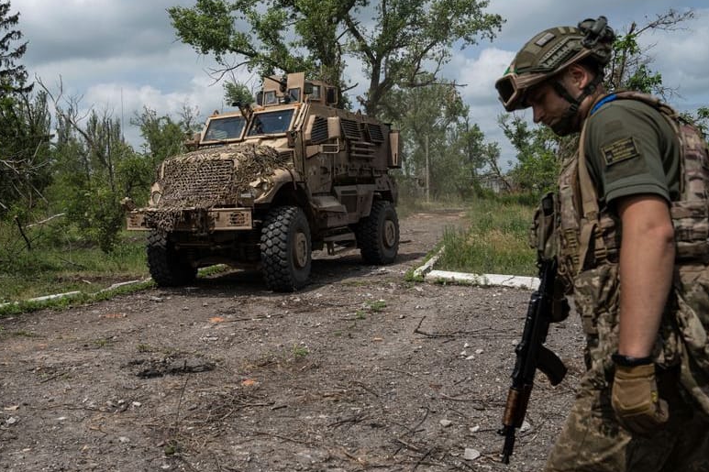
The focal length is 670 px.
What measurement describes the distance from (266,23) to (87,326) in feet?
56.9

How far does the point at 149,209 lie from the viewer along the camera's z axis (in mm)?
7446

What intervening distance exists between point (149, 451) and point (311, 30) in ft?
64.9

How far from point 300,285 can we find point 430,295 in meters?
1.57

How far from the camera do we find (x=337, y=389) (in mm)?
4106

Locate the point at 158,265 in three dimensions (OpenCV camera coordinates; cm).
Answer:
(-233, 35, 793)

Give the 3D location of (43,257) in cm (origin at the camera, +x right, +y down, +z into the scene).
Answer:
(-480, 33, 1034)

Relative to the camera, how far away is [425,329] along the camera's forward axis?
18.2ft

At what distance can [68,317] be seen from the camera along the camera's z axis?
21.7 ft

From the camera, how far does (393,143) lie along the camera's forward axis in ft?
34.9

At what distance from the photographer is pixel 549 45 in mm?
1885

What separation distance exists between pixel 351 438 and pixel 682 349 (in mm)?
2037

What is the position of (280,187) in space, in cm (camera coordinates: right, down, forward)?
(-84, -55, 755)

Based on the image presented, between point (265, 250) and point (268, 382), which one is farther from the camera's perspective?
point (265, 250)

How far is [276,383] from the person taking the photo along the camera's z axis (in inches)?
170

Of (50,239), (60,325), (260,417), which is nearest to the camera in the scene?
(260,417)

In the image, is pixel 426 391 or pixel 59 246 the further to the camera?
pixel 59 246

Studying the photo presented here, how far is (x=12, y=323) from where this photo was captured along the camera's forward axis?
635 centimetres

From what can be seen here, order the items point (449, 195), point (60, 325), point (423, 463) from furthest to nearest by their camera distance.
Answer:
1. point (449, 195)
2. point (60, 325)
3. point (423, 463)

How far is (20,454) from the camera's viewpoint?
3.26m

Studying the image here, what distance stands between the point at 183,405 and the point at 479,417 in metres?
1.69

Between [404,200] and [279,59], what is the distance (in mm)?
10394
